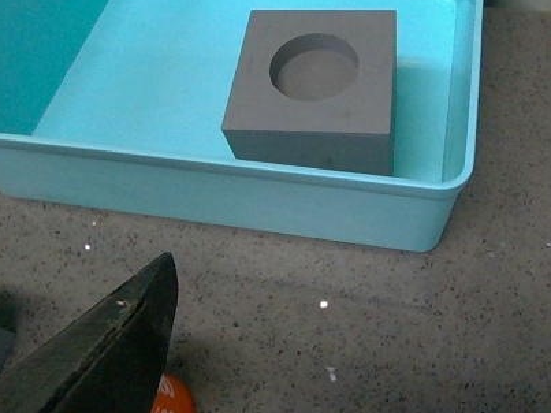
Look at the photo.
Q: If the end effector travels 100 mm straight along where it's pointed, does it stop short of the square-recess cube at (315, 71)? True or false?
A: True
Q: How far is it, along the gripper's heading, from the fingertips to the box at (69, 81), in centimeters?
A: Something like 31.3 cm.
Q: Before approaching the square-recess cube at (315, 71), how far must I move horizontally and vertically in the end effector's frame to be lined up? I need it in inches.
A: Go 1.0 in to the left and 2.0 in down.
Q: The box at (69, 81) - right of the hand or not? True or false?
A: False
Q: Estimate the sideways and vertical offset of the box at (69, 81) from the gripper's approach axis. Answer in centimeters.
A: The in-plane displacement from the gripper axis to the box at (69, 81) amounts to 22.4 cm to the left and 9.7 cm down.
